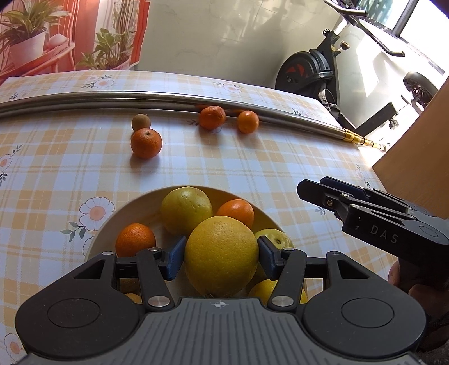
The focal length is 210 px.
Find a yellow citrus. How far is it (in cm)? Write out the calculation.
Pixel: (186, 209)
Endpoints: (164, 226), (204, 193)
Apparent size = √((204 - 164)² + (226 - 193)²) = 52 px
Actual size ≈ 4.6 cm
Depth = focal length · actual size / apparent size = 210 · 4.6 / 52 = 18.6 cm
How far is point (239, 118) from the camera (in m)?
0.313
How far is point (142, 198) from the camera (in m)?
0.181
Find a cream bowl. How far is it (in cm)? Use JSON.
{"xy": [140, 209], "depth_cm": 18.1}
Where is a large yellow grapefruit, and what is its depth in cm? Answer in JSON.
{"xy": [221, 255], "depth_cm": 11.2}
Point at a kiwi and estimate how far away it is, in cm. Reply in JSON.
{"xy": [141, 121], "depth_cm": 24.7}
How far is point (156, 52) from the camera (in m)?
1.069
